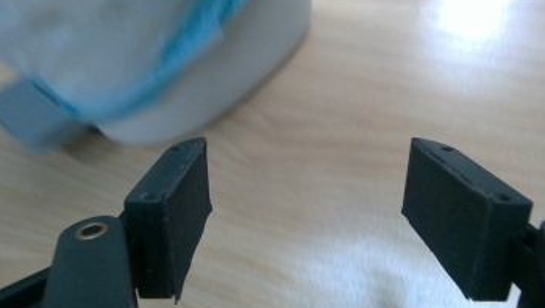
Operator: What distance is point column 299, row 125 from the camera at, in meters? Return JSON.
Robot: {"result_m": 0.188}
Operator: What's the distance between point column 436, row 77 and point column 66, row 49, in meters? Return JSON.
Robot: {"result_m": 0.187}
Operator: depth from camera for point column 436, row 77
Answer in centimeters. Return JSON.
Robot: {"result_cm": 19.5}
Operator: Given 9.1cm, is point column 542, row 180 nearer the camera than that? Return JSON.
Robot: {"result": false}
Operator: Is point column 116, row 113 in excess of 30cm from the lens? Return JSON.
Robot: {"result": false}
